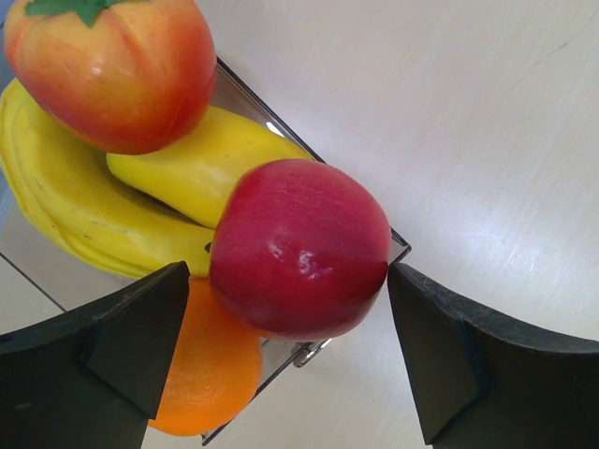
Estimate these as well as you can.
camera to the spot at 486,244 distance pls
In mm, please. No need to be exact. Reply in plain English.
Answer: It's roughly 250 millimetres from the lens.
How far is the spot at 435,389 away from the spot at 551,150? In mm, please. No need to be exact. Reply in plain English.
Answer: 215 millimetres
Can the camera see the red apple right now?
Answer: yes
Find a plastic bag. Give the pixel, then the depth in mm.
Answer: I don't see any plastic bag in this image.
